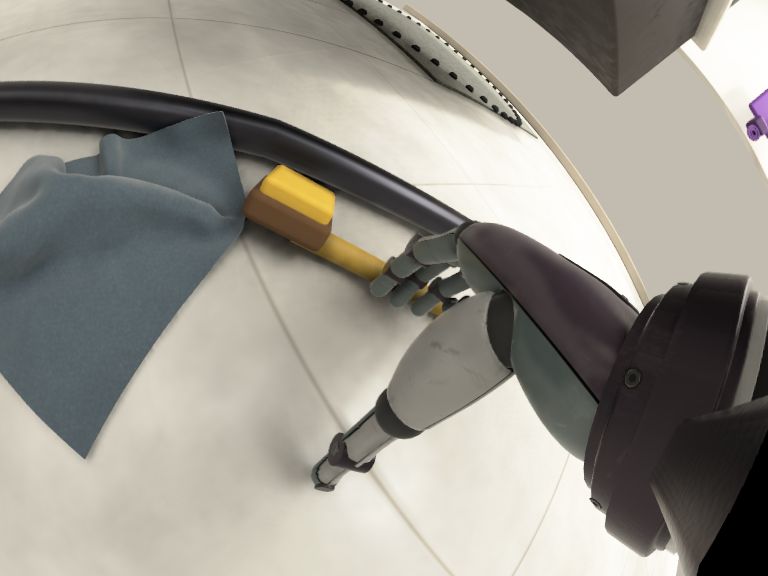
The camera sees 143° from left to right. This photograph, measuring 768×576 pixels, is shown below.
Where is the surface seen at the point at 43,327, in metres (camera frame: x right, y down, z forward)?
(-0.181, 0.021, 0.090)

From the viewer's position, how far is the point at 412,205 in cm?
28.2

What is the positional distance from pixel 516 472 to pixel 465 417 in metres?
0.091

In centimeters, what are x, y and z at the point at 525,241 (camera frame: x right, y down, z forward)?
(4.6, -1.5, 9.3)

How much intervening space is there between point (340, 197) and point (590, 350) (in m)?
0.251

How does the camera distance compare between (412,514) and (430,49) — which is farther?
(430,49)

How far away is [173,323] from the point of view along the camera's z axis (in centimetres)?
14.3

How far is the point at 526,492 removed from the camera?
0.235 meters

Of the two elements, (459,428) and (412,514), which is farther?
(459,428)

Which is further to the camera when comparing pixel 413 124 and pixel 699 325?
pixel 413 124

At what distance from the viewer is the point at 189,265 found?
0.161m

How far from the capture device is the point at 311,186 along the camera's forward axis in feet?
0.657

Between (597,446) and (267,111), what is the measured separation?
1.154ft

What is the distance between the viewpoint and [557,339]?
0.060 m

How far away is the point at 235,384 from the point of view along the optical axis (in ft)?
0.494

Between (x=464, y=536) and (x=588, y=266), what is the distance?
2.846ft

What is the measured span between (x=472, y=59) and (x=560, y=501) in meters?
2.317

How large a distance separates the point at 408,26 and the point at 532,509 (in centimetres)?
185.3

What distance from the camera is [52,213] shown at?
0.294 ft

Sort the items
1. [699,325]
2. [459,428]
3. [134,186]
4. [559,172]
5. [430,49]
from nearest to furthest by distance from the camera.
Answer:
[699,325] < [134,186] < [459,428] < [430,49] < [559,172]

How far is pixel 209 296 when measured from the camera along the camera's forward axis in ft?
0.536

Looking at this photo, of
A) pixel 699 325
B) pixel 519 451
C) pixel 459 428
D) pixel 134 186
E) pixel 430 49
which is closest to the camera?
pixel 699 325

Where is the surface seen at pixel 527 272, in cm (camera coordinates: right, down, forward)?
(4.0, -0.4, 7.9)
